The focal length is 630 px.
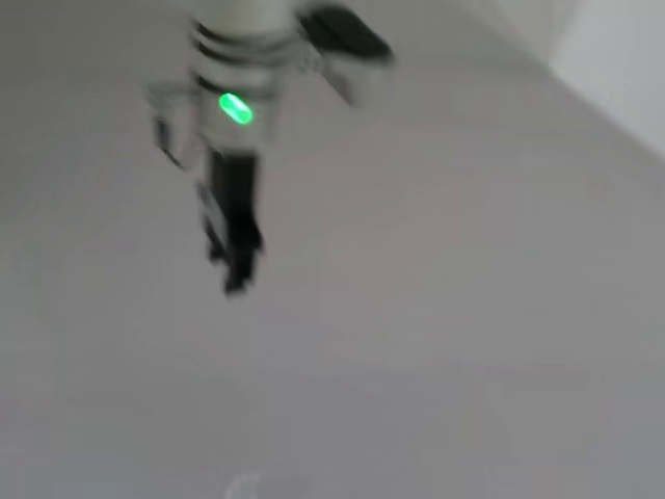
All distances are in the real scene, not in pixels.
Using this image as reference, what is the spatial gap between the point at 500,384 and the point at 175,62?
0.768m

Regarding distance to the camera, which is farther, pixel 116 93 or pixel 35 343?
pixel 116 93

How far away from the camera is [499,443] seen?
628 millimetres

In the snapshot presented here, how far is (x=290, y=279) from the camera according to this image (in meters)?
0.749

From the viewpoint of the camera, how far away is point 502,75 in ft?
4.738

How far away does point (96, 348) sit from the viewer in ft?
2.007

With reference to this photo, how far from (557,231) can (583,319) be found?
0.198 metres

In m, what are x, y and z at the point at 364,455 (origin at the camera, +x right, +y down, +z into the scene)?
(0.023, 0.189, 0.582)

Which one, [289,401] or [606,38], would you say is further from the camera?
[606,38]

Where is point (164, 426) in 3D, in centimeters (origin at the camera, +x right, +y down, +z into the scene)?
(-15.6, 15.7, 56.5)

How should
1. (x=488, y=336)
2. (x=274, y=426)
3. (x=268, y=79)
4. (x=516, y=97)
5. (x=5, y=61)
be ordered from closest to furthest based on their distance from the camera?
(x=268, y=79)
(x=274, y=426)
(x=488, y=336)
(x=5, y=61)
(x=516, y=97)

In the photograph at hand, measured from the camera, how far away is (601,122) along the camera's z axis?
53.80 inches

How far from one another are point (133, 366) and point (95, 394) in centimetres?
4.4

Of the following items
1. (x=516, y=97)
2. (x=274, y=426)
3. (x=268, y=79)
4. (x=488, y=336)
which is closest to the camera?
(x=268, y=79)

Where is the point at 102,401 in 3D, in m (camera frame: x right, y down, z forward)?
(-0.213, 0.136, 0.571)

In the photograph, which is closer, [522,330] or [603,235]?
[522,330]

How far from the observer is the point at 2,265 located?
66.4 cm

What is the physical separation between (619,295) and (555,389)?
0.805 feet

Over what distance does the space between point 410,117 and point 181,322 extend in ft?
2.190

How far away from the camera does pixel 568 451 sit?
2.098 ft

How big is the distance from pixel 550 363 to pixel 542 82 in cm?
92.7

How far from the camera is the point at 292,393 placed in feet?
2.036

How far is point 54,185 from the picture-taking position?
2.521ft
